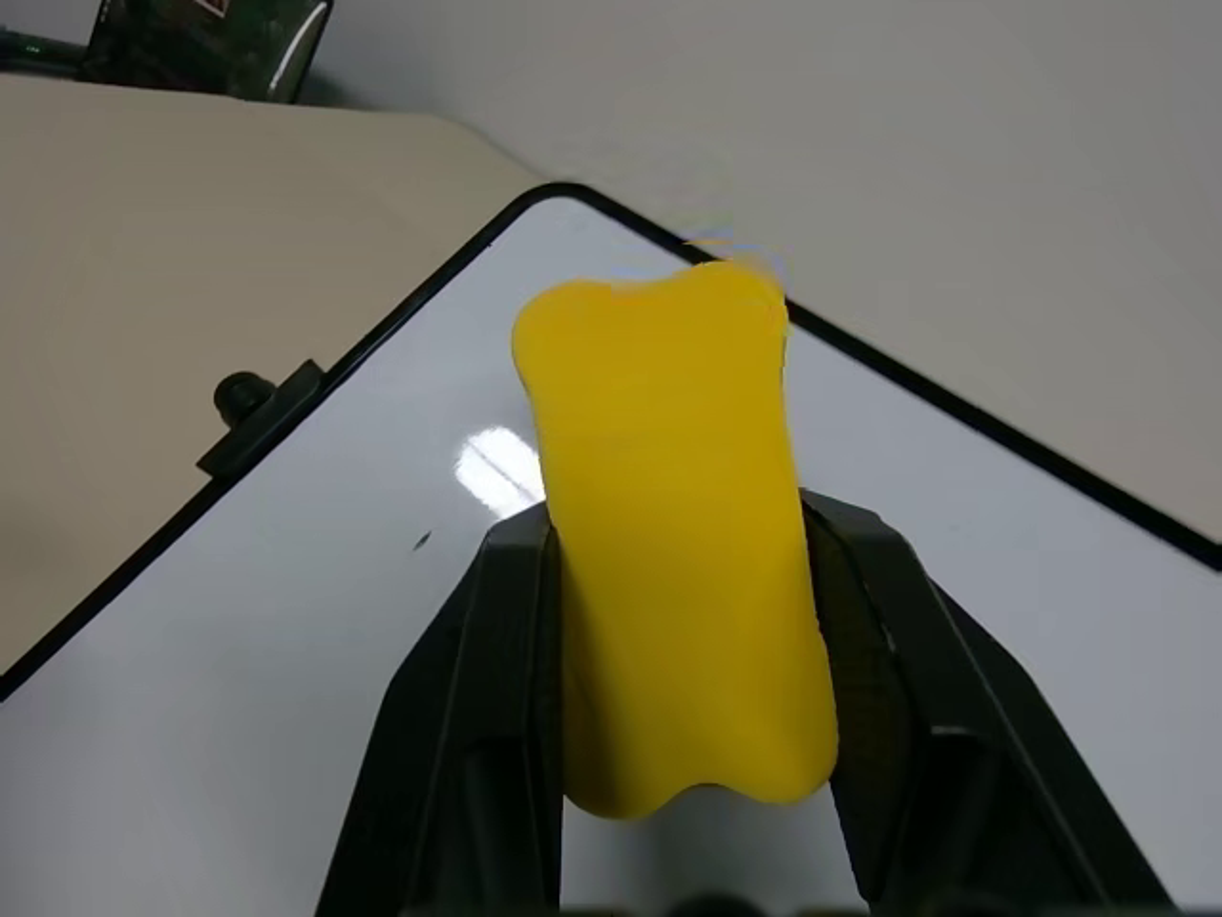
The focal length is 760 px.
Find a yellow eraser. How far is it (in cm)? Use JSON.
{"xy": [697, 679], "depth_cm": 8.1}
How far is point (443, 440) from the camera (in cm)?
15.4
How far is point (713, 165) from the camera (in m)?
0.543
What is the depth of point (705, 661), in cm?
8.1
